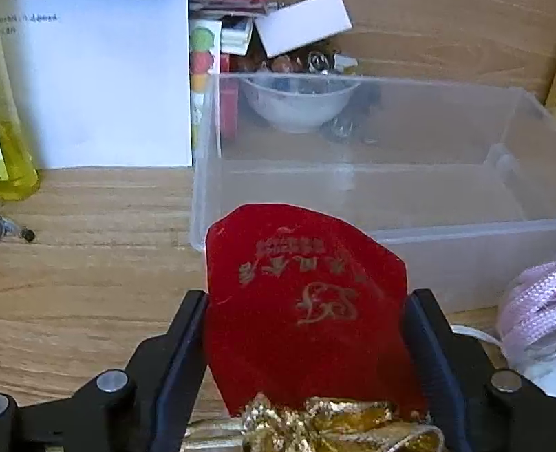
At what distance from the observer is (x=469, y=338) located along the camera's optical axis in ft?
0.29

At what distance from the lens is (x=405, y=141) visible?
322mm

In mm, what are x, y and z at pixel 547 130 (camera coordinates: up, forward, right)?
(70, 270, 205)

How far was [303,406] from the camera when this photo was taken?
3.29 inches

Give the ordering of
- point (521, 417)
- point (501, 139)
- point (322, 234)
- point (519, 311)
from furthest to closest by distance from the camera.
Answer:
point (501, 139) > point (519, 311) > point (322, 234) > point (521, 417)

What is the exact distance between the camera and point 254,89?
11.09 inches

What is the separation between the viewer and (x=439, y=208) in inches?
11.78

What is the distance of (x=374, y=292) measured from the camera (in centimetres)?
11.4

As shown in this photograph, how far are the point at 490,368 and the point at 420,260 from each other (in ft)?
0.36

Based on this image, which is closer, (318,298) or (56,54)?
(318,298)

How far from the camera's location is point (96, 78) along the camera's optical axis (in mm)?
264

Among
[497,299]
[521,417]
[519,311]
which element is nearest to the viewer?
[521,417]

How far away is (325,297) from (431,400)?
0.120 ft

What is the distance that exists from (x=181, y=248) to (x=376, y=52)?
278 millimetres

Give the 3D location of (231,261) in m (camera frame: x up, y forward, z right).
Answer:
(-0.010, 0.116, -0.013)

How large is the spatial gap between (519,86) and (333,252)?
1.444 ft

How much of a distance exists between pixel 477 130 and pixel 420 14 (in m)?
0.14

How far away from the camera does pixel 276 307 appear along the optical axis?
0.10 m

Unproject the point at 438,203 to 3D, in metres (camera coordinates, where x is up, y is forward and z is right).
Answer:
(0.016, 0.303, 0.121)

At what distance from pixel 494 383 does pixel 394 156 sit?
0.28 m

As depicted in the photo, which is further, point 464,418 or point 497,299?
point 497,299

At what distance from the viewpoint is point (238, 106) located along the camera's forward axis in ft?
0.96
